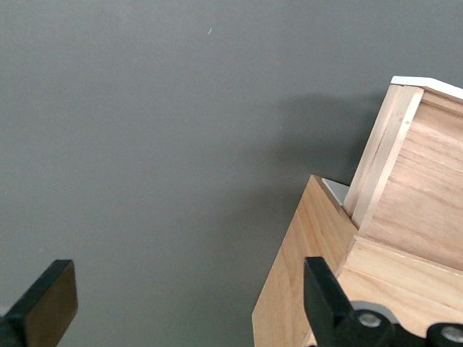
1. What distance is the drawer at x=456, y=191 from the robot's fingertips?
About 0.412 meters.
